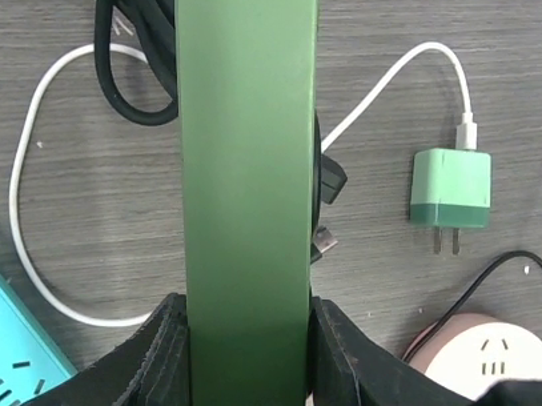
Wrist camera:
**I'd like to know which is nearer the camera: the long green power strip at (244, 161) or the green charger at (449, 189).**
long green power strip

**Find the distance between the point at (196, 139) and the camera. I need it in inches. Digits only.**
4.2

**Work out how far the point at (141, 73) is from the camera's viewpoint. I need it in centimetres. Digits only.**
28.5

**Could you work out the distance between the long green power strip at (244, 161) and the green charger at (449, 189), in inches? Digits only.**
8.5

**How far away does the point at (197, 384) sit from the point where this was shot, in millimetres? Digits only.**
119

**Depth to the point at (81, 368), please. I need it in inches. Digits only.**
10.8

